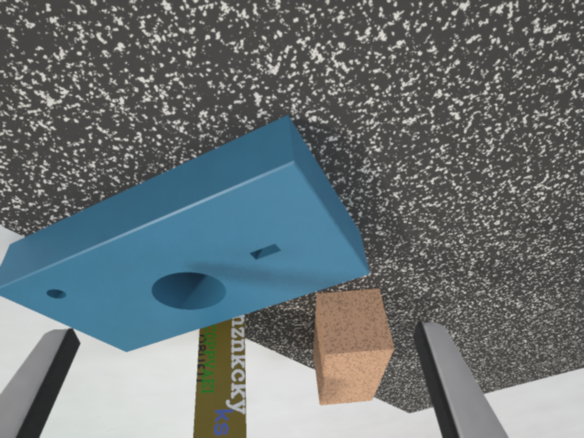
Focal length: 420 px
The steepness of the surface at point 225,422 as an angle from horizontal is 90°.
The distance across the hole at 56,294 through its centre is 0.6 cm.
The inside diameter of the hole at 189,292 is 2.5 cm.
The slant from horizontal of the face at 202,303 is 89°.
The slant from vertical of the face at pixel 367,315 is 0°.
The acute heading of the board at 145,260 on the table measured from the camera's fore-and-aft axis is 68°.
